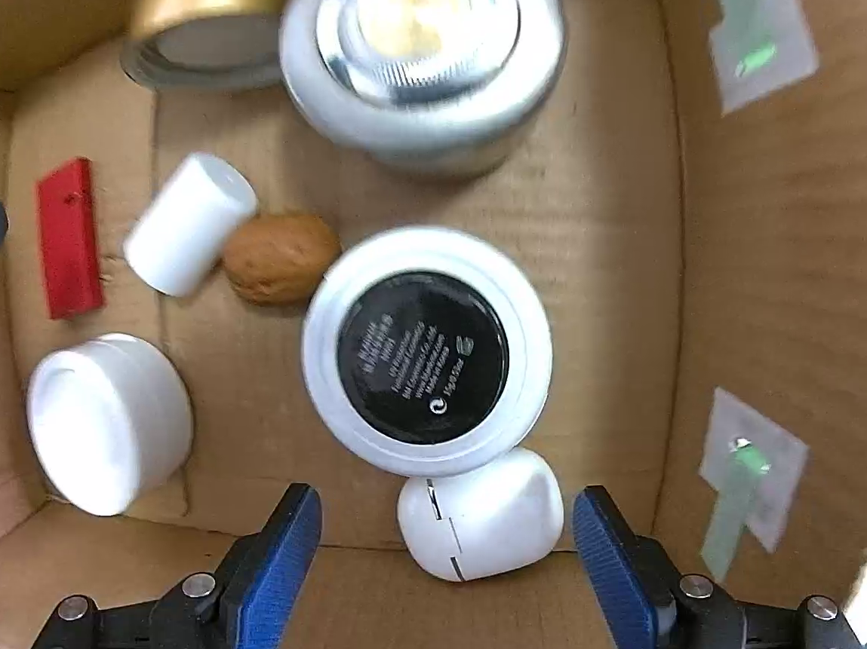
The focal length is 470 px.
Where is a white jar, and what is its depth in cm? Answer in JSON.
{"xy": [425, 334], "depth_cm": 13.1}
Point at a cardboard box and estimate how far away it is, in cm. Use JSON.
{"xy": [635, 171], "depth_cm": 14.4}
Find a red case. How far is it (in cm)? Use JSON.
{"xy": [65, 194], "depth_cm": 15.2}
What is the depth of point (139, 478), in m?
0.152
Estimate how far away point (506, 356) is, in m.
0.131
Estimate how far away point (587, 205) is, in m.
0.150
